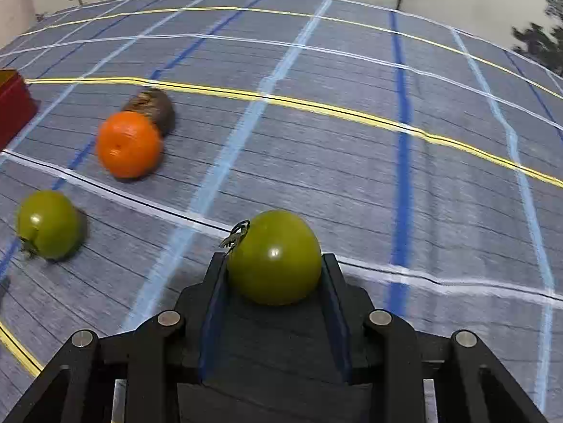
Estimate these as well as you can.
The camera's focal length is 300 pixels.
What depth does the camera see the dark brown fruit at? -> About 17.1 cm.
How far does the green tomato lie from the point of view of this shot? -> It's 9.7 cm away.
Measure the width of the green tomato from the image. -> 3.5 cm wide.
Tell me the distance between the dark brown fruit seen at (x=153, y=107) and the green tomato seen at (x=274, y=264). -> The distance is about 13.0 cm.
